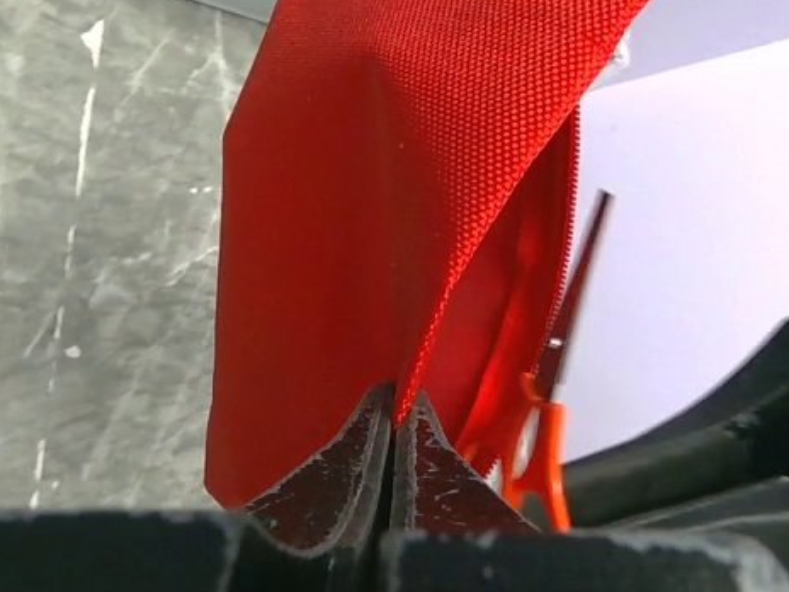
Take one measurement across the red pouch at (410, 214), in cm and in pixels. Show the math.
Real size ≈ 9.3 cm
Edge pixels: (224, 150), (565, 268)
Size in pixels = √((565 - 224)² + (268 - 150)²) = 361 px
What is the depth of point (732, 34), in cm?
77.8
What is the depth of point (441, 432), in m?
0.114
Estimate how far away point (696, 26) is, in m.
0.770
